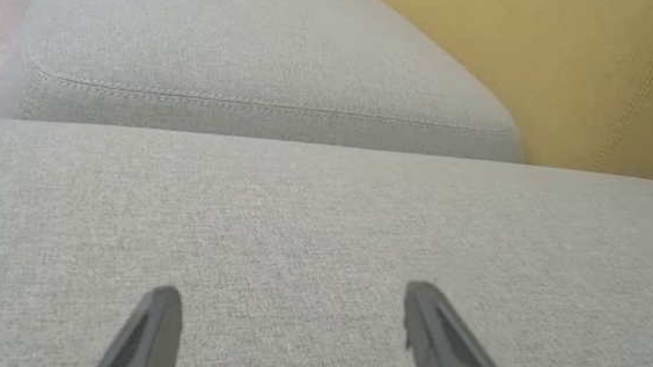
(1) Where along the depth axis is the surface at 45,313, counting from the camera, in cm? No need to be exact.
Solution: roughly 19 cm
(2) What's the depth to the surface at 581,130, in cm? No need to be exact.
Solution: roughly 67 cm
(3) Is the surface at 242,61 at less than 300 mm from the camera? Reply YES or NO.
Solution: NO
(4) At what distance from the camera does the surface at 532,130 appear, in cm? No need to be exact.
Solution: roughly 73 cm
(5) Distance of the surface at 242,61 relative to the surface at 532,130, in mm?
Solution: roughly 377 mm
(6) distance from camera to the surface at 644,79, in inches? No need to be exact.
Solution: roughly 24 in
